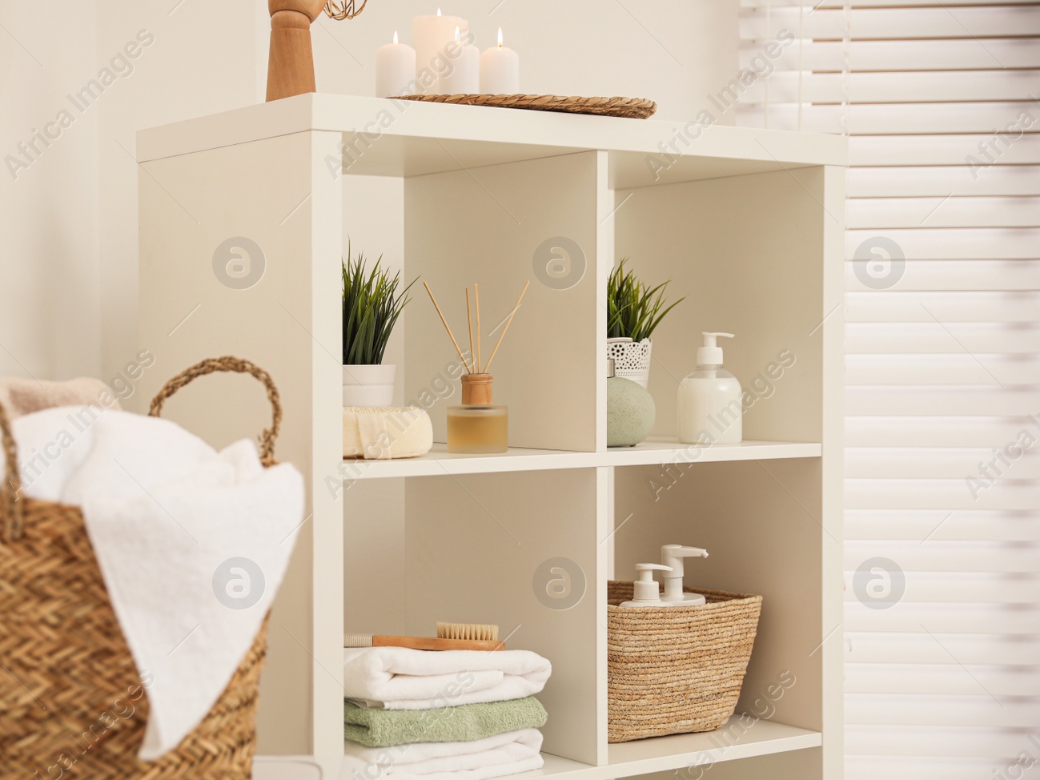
How long do you think the woven rattan tray is?

31 cm

Which one is more distant from the lens: the reed diffuser or the wicker storage basket at [36, 638]?

the reed diffuser

What is the longest measurement of the reed diffuser?

20 cm

